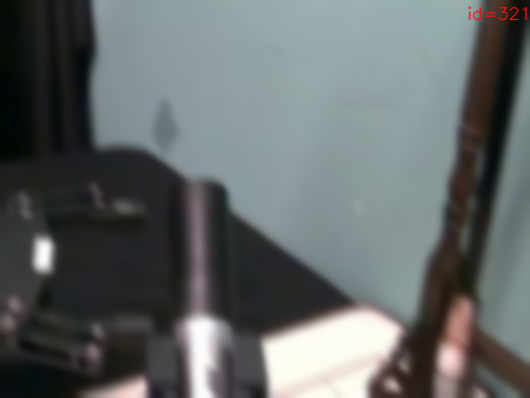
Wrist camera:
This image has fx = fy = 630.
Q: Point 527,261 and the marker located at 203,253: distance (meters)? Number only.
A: 0.297
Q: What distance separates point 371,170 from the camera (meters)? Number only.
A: 0.502
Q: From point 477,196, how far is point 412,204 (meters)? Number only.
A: 0.198
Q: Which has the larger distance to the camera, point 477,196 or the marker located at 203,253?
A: point 477,196
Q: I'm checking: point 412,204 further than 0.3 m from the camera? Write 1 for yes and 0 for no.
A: 1
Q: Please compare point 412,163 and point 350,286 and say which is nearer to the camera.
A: point 412,163
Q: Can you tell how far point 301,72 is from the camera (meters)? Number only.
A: 0.548
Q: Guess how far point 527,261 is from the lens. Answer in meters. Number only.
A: 0.411
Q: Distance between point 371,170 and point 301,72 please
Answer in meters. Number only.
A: 0.110
